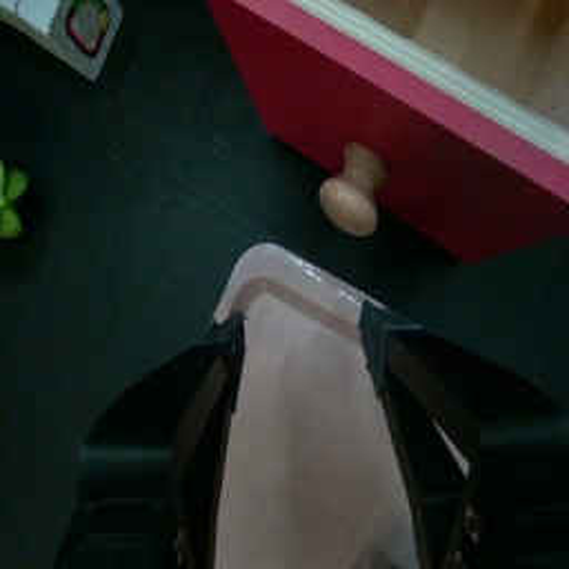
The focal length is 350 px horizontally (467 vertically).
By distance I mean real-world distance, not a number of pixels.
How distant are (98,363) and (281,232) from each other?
0.135 m

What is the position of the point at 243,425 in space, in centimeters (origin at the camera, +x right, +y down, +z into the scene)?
(-2.5, 6.4, 21.2)

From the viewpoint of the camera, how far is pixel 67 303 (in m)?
0.231

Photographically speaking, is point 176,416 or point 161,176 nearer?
point 176,416

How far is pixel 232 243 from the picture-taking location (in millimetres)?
212

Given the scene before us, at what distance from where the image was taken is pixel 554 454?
2.79 inches

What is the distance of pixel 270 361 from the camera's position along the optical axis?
0.695ft

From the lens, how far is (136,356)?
22.1 centimetres

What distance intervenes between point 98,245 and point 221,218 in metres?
0.085

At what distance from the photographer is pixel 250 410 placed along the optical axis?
21.2 centimetres

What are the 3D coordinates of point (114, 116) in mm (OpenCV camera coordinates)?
(-113, -85, 232)

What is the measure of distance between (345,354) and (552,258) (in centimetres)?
11.5

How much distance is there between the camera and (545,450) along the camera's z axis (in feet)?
0.233

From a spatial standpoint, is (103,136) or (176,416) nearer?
(176,416)

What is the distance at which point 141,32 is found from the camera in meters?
0.232

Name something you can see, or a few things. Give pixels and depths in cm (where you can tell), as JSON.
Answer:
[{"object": "tray", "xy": [310, 447], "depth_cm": 20.6}, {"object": "wooden knob", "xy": [350, 194]}]

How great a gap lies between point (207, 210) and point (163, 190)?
0.032m
